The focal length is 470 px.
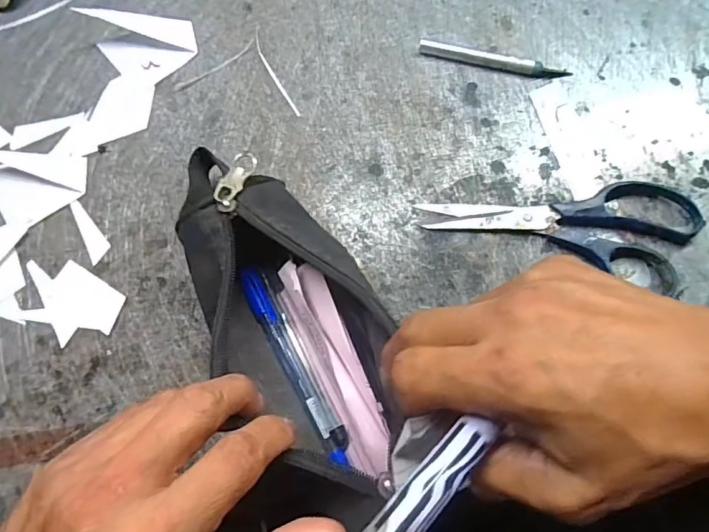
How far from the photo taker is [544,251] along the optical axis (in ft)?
1.00

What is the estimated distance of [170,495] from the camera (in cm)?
18.0

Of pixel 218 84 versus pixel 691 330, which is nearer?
pixel 691 330

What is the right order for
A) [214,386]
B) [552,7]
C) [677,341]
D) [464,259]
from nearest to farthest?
[677,341] → [214,386] → [464,259] → [552,7]

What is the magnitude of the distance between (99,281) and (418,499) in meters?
0.27

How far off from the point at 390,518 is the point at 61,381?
0.26 metres

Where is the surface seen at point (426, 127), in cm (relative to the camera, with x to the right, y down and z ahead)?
(5.3, -10.2, 33.4)

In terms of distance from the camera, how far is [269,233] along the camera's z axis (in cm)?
26.0

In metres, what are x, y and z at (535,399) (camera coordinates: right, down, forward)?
(0.060, 0.043, 0.151)

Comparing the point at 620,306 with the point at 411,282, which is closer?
the point at 620,306

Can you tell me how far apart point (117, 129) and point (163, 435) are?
0.841 ft

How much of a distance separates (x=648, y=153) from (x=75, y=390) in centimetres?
41.2

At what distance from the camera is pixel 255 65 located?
0.36m

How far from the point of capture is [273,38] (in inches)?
14.18

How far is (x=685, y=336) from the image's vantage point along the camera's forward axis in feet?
0.51

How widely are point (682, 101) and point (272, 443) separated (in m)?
0.35

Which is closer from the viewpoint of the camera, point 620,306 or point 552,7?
point 620,306

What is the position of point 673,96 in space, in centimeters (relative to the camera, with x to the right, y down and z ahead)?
(23.4, -12.5, 31.6)

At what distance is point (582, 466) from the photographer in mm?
155

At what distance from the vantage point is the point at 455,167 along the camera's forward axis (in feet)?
1.07

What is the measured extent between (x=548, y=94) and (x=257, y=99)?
0.709ft

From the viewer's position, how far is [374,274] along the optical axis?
31.5 centimetres

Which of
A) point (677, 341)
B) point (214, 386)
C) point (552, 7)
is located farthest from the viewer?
point (552, 7)
